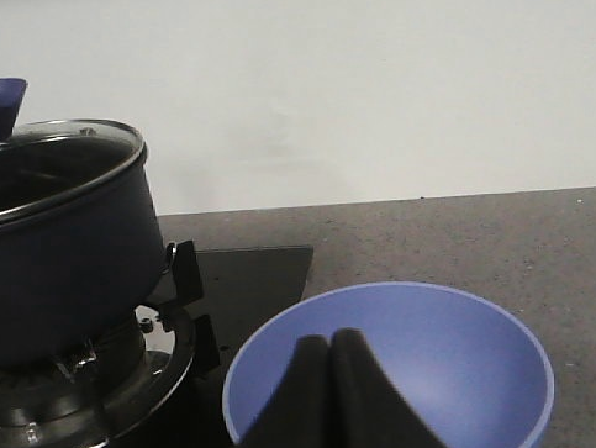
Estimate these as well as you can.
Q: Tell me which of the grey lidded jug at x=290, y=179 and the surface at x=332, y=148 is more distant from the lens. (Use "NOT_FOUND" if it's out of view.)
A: NOT_FOUND
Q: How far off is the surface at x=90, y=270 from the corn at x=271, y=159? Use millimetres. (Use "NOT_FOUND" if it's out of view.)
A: NOT_FOUND
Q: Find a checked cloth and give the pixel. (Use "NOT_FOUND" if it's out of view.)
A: NOT_FOUND
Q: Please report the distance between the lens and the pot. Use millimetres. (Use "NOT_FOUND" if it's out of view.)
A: 305mm
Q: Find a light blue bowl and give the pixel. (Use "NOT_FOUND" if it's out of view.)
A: x=426, y=362
